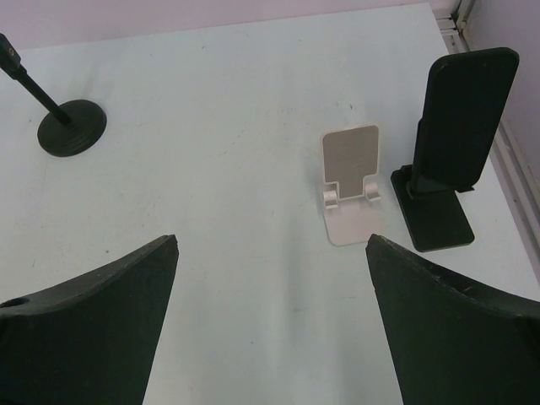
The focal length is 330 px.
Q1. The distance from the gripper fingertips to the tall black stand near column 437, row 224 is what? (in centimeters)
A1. 32.2

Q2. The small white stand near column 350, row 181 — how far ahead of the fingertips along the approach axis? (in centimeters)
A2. 18.0

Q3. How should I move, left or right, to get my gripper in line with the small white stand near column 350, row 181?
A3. right

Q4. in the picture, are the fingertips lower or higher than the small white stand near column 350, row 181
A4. lower

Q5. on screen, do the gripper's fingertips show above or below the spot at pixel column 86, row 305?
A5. above

